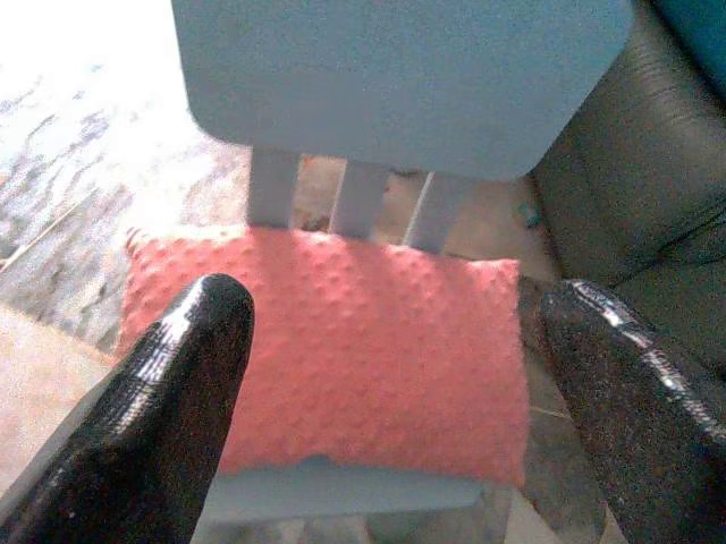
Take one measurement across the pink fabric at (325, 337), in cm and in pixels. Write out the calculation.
True size ≈ 21.5 cm
Edge pixels: (320, 453), (330, 235)
Size in the image = √((330 - 320)² + (453 - 235)²) = 218 px
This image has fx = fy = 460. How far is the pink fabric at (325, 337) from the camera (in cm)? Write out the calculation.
Depth = focal length · true size / size in the image = 460 · 21.5 / 218 = 45.4 cm
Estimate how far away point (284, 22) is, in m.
0.344
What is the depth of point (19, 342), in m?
0.719
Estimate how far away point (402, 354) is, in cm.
43.7
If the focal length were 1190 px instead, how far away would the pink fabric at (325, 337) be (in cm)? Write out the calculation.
Depth = focal length · true size / size in the image = 1190 · 21.5 / 218 = 117.4 cm
